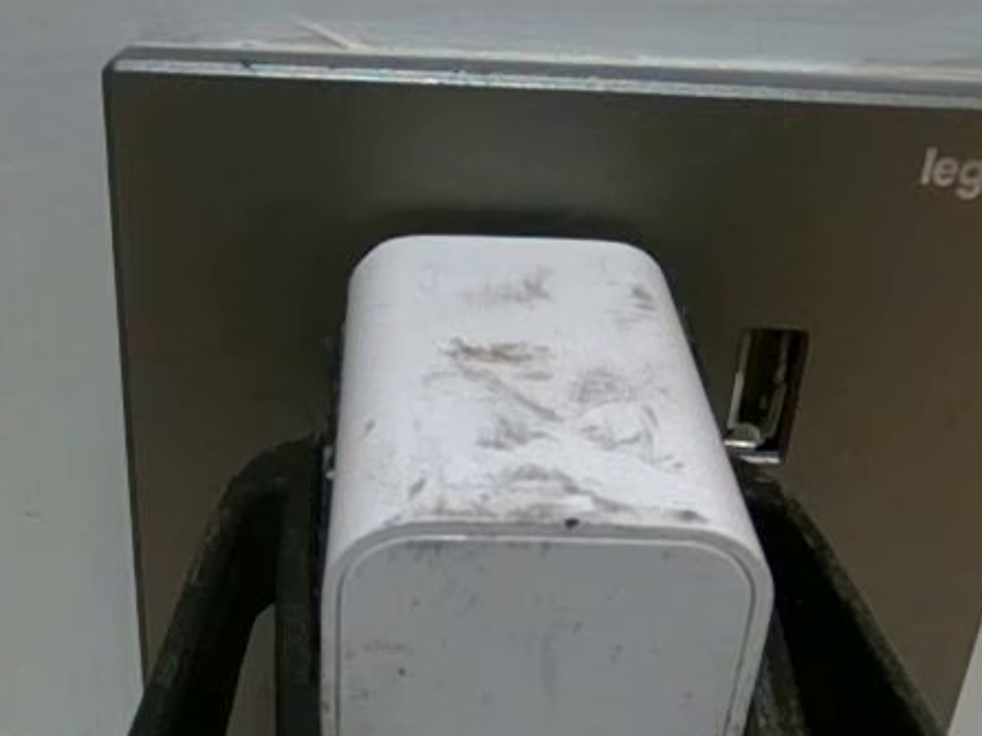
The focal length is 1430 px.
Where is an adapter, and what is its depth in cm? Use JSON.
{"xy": [538, 668], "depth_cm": 9.7}
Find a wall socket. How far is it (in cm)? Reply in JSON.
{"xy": [908, 291], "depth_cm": 13.2}
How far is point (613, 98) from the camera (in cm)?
12.5
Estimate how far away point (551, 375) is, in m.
0.106
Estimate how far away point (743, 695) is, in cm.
9.8
